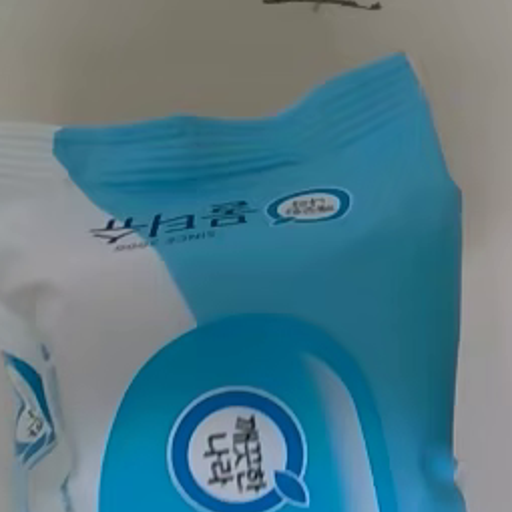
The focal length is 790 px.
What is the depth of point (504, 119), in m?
0.16
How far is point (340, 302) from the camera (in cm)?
11.3
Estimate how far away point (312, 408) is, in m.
0.11
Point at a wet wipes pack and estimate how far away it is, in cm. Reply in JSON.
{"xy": [223, 298], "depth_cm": 11.3}
